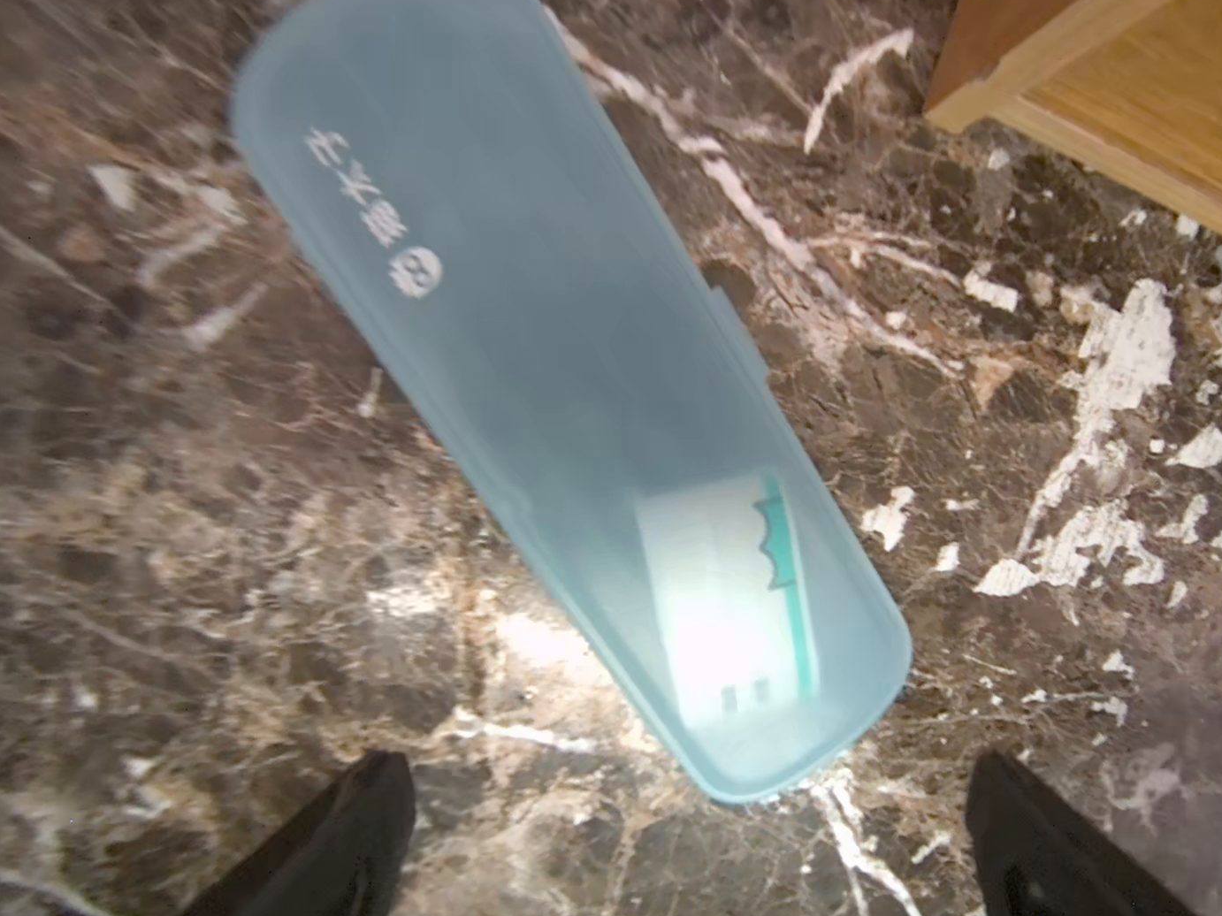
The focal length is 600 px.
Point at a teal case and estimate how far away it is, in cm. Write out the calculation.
Location: (438, 156)
Opposite edges: (452, 453), (711, 290)
Size in pixels = sqrt((711 - 452)^2 + (453 - 290)^2) = 306 px
Actual size: about 7.5 cm
Distance from the camera = focal length * actual size / size in pixels = 600 * 7.5 / 306 = 14.7 cm
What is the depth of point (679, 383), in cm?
15.2
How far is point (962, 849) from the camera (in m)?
0.202
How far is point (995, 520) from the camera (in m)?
0.187
